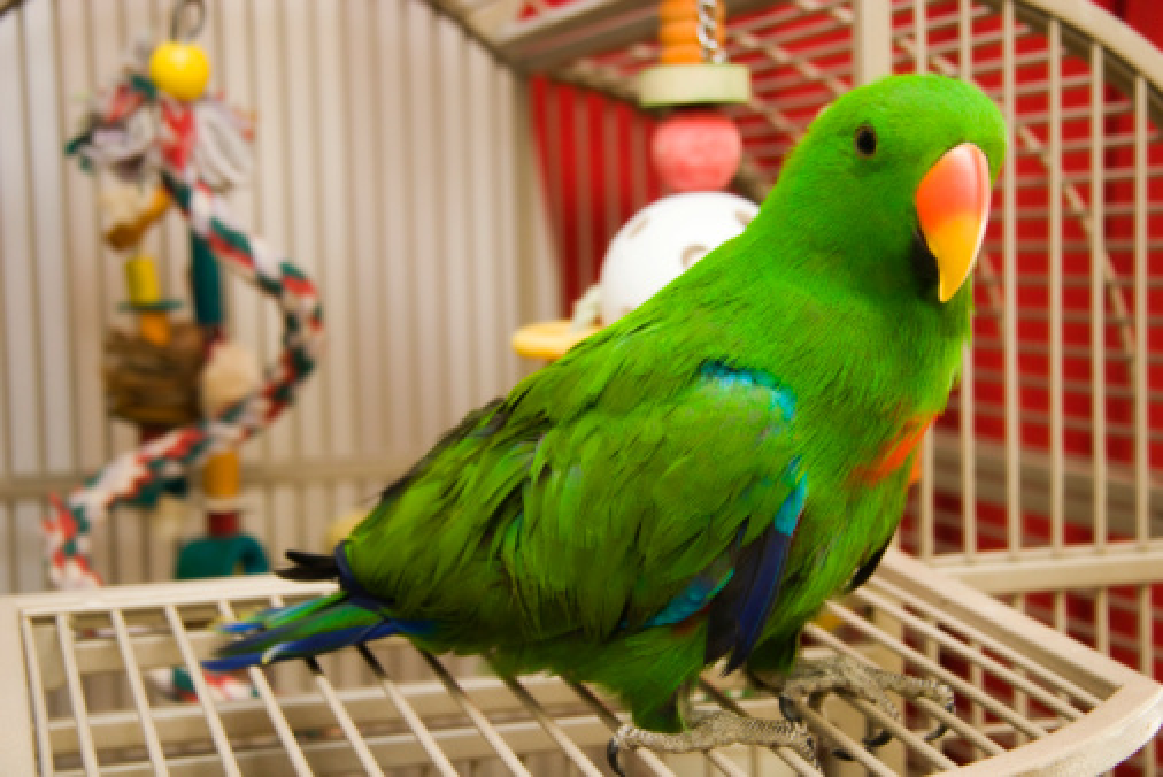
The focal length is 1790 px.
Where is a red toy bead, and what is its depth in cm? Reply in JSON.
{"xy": [697, 150], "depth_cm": 73.4}
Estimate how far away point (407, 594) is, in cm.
62.6
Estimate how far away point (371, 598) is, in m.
0.64
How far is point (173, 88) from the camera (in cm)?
91.7
